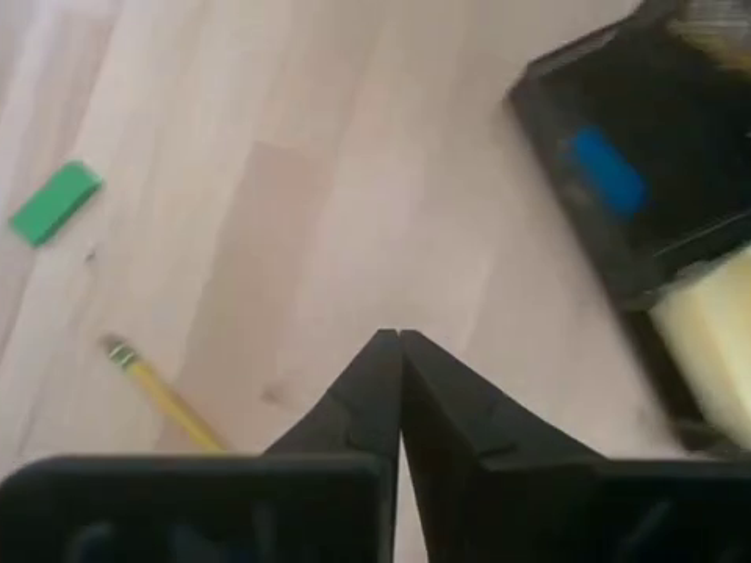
What is the lateral distance, with direction, from the gripper tips to the pencil? No need to be exact.
left 4 inches

fingertips to the blue block, full move in tool frame pls
No need to be exact.
right 4 inches, up 1 inch, forward 6 inches

Ignoring left-right and up-down, how far ahead of the fingers along the gripper's pointing direction is the pencil? No need to be exact.
5 inches

Vertically, in the tool's frame, how far is it from the tool tip's line to the pencil? No need to be exact.
down 4 inches

